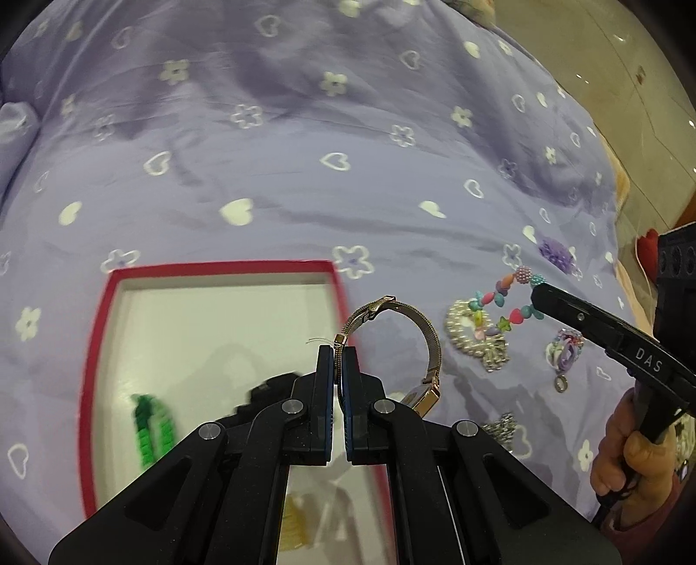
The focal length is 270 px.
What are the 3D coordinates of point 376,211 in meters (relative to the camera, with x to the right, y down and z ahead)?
(0.048, -0.089, 0.309)

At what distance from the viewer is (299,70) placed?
29.1cm

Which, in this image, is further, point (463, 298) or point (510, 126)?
point (510, 126)

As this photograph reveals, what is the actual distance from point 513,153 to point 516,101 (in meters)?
0.117

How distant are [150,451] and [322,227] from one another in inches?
10.49

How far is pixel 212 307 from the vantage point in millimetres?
214

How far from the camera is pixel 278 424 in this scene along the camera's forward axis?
0.230ft

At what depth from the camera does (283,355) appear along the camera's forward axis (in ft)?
0.668

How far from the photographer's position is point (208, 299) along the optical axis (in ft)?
0.715

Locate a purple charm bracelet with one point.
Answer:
(563, 352)

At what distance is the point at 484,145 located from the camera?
16.10 inches

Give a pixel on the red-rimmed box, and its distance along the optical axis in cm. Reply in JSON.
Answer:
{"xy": [217, 267], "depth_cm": 21.7}

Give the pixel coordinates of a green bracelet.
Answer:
(152,427)

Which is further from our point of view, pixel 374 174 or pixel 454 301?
pixel 374 174

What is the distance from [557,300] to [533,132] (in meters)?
0.494

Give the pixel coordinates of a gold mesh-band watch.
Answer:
(393, 343)

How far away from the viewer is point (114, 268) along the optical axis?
201 mm

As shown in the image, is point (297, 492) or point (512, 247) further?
point (512, 247)

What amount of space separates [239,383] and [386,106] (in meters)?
0.435

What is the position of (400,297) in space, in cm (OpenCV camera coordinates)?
(6.4, 1.1, 26.0)

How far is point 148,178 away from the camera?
0.852 feet

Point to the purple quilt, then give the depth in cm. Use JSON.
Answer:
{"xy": [304, 151], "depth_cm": 32.4}
